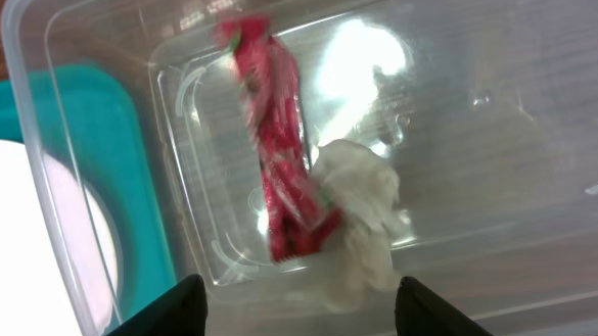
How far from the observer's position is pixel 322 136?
0.222 metres

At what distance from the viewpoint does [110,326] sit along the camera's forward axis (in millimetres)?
228

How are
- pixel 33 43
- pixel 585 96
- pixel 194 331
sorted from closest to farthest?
pixel 194 331
pixel 585 96
pixel 33 43

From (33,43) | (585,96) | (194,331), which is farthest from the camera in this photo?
(33,43)

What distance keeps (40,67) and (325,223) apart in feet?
0.749

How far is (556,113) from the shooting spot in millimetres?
204

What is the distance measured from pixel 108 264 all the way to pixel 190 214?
0.063 m

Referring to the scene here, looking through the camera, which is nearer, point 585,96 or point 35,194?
point 585,96

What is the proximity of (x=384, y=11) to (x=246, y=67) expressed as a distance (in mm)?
97

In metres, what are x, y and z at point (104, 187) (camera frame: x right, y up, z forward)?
(-0.137, -0.014, 0.233)

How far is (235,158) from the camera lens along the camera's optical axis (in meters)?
0.228

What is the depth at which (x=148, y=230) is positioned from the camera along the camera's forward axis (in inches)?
9.13

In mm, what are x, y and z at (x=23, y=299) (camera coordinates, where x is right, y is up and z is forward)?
(-211, -101, 250)

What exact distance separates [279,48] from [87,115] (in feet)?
0.479

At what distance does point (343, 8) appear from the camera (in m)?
0.216

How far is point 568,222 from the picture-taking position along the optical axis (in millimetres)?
207

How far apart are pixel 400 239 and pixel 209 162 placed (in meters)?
0.139

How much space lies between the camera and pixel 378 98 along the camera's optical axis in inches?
8.53

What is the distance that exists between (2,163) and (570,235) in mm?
388

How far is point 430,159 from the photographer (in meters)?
0.215

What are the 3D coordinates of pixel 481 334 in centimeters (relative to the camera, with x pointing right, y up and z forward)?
(3.4, -3.1, 6.1)

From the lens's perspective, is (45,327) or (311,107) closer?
(311,107)

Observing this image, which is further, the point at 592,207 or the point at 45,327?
the point at 45,327
